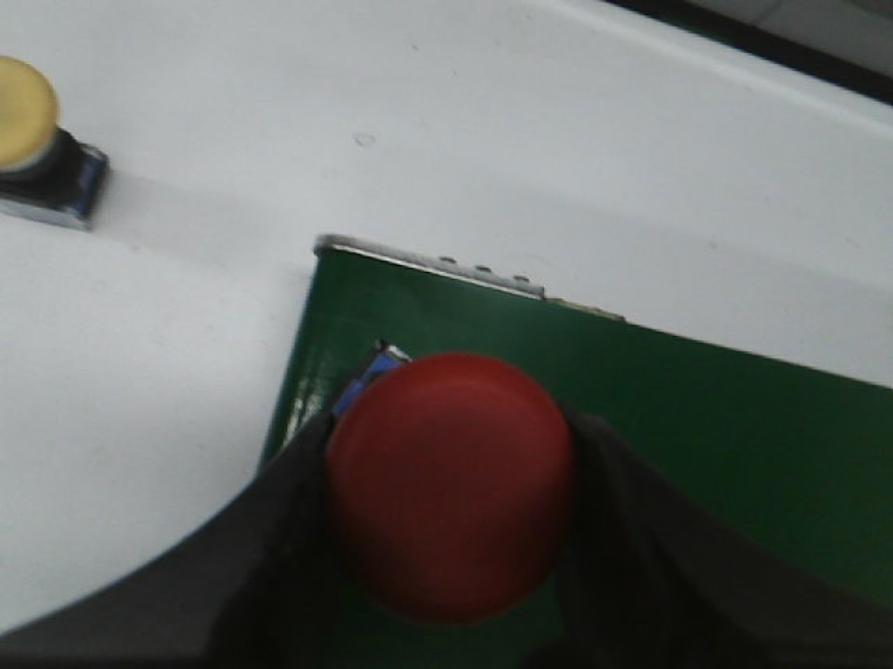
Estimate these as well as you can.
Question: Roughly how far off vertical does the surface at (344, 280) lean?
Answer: Approx. 82°

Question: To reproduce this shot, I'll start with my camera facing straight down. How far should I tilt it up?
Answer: Approx. 17°

